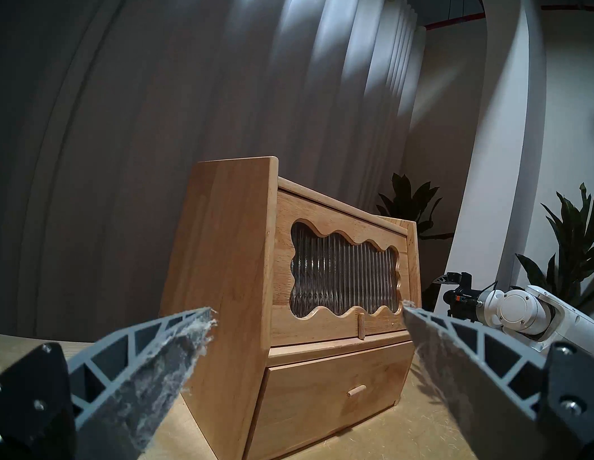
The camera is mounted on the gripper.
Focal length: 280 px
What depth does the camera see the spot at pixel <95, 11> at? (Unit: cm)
73.5 centimeters.

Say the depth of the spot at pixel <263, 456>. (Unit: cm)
31.1 centimeters.

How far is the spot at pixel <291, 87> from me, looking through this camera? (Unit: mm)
1290 millimeters.

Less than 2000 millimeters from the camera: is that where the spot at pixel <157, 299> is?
Yes.

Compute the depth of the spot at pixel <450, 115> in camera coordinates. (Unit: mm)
1823 millimeters.

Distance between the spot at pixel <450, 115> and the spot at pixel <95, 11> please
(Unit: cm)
209.2 centimeters.

